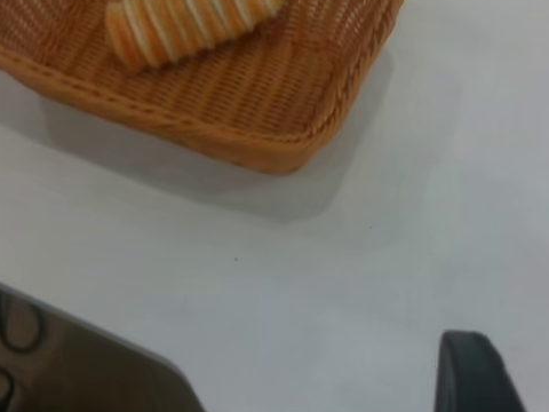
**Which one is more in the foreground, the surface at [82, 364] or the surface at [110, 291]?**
The surface at [110, 291] is nearer.

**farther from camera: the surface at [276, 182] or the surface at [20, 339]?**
It would be the surface at [20, 339].

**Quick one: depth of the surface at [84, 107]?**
Depth: 0.480 metres.

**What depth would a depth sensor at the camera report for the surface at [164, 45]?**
Close to 0.542 metres.

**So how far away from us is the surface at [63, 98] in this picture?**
0.480 metres.

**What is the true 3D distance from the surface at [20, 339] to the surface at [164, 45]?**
Roughly 0.987 metres in a straight line.

